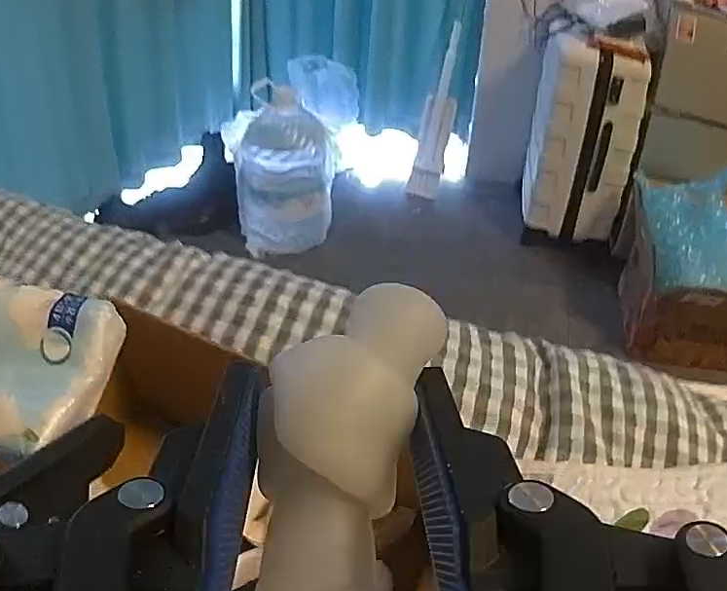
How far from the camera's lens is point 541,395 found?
418 millimetres

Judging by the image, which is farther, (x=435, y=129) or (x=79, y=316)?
(x=435, y=129)

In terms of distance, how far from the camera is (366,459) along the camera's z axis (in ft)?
0.342

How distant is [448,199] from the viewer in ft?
6.399

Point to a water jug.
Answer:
[283,176]

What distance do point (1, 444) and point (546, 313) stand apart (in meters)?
1.530

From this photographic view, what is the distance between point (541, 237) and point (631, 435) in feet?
4.921

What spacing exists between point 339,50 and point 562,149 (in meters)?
0.912

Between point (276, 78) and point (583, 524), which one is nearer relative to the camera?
point (583, 524)

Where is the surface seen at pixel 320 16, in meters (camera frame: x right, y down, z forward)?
(-0.146, -0.979, 1.950)

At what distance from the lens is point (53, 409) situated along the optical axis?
14.5cm

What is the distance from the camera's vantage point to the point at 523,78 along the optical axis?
183.3 centimetres

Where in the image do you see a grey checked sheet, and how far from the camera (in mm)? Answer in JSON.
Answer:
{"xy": [629, 390], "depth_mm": 417}

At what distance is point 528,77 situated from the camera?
1.821m

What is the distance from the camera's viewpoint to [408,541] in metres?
0.318

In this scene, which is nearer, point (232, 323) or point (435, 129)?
point (232, 323)

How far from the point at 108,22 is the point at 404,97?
106.0 centimetres

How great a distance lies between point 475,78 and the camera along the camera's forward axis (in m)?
1.910

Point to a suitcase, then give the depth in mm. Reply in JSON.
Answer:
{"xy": [590, 147], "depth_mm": 1502}

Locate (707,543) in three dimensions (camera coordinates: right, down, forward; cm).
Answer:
(4.7, 3.5, 6.8)
